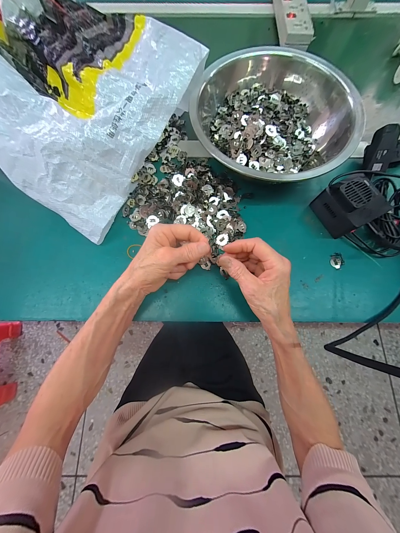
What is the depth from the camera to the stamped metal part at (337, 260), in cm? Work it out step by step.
Opposite edges: (337, 252), (337, 269)
Real size across the view ≈ 2.8 cm
Size in pixels = 269 - 252 = 17 px
Focal length ≈ 180 px
Depth = focal length × real size / size in pixels = 180 × 2.8 / 17 = 29.6 cm
